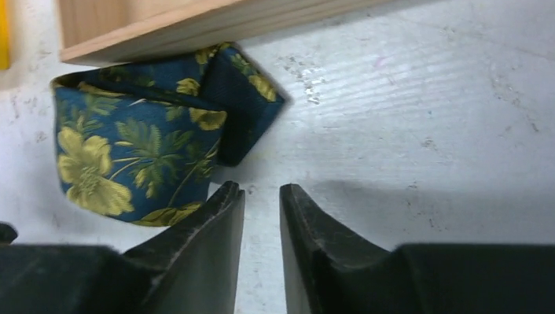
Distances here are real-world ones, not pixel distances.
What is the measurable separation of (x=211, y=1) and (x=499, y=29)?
11.3 centimetres

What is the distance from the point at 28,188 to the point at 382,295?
0.392 metres

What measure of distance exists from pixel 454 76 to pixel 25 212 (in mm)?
394

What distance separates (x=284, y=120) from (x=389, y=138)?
2.13 inches

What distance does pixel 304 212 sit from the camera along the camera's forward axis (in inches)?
4.09

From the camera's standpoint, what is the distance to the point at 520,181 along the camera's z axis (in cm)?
13.3

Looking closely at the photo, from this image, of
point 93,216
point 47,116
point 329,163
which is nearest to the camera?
point 329,163

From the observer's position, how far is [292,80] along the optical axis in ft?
0.576

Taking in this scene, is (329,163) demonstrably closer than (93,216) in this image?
Yes

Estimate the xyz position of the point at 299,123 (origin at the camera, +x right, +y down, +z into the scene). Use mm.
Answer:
(11, -17, 176)

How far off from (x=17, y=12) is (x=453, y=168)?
1.254 ft

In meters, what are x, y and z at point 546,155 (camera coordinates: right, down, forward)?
(0.100, -0.001, 0.128)

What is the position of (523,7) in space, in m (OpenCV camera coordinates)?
(0.091, -0.055, 0.126)

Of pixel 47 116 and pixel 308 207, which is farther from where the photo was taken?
pixel 47 116

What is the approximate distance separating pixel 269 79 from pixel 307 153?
45mm

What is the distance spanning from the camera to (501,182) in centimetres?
13.6

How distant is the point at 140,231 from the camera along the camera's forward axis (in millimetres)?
249

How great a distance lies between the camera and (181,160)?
15.0cm

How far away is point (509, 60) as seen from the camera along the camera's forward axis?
0.427 ft

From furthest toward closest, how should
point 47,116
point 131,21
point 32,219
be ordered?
point 32,219, point 47,116, point 131,21

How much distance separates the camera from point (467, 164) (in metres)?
0.141

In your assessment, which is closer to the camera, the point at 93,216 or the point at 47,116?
the point at 93,216

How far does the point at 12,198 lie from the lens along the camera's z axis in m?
0.349
